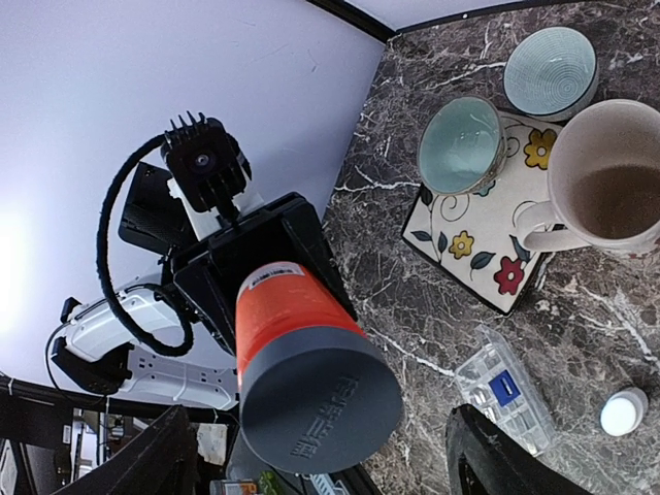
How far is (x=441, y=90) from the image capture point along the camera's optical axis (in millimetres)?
488

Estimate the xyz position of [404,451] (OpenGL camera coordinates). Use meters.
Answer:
(0.110, -0.264, -0.400)

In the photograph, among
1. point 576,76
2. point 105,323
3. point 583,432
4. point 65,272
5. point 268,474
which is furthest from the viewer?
point 268,474

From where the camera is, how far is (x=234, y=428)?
2.924ft

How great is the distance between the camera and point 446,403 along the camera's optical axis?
14.62 inches

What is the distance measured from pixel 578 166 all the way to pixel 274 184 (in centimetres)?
58.5

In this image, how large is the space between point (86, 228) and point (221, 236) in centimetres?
53.2

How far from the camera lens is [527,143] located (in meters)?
0.34

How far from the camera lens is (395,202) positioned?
0.54m

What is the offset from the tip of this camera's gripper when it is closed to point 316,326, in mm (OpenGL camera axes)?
(-2, 28, -15)

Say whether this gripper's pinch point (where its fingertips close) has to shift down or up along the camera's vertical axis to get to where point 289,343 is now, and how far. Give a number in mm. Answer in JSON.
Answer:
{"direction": "up", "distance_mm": 24}

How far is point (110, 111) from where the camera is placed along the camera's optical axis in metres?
0.54

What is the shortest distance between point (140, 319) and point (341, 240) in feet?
1.29

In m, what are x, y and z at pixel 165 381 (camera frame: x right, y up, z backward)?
(-0.228, -0.196, -0.463)

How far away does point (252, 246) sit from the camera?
0.22m

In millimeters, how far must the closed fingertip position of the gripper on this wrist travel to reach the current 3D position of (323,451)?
16

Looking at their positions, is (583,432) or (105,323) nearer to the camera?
(583,432)

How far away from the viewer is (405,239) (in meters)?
0.47

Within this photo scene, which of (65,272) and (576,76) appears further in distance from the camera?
(65,272)

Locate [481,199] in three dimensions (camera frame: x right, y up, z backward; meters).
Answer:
(0.190, 0.058, -0.386)

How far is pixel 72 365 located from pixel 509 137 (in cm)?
59.7

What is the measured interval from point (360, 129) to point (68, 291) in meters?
0.68

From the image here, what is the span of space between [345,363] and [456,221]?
360 mm

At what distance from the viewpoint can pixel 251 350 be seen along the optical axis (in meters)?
0.11

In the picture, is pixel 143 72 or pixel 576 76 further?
pixel 143 72

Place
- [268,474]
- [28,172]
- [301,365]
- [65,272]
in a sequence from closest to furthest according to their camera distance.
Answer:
[301,365]
[28,172]
[65,272]
[268,474]

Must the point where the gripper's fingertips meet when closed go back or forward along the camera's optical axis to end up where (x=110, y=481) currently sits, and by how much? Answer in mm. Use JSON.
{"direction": "back", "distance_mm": 40}
